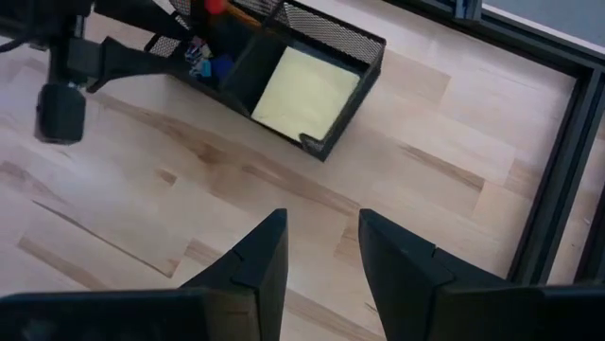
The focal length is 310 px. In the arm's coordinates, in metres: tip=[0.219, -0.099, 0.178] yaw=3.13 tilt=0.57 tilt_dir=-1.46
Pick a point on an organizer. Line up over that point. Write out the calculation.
Organizer: at (297, 27)
Going straight down, the gripper lands at: (328, 228)
Gap right in the picture ~ -0.028 m
Gap up in the picture ~ 0.198 m
Picture right, in the arm's axes = (cos(yaw), sin(yaw)) = (cos(3.13), sin(3.13)) = (-1.000, 0.012)
Picture up, in the arm's axes = (-sin(yaw), cos(yaw)) = (-0.012, -1.000)
Move = gap right * picture right + gap up * picture up = -0.028 * (-1.000, 0.012) + 0.198 * (-0.012, -1.000) = (0.026, -0.198) m
Target = tip + move = (0.219, -0.099) + (0.026, -0.198) = (0.245, -0.297) m
Length of the move = sqrt(0.026**2 + (-0.198)**2) = 0.200 m
Lined up already (within 0.02 m)? 0.200 >= 0.02, so no
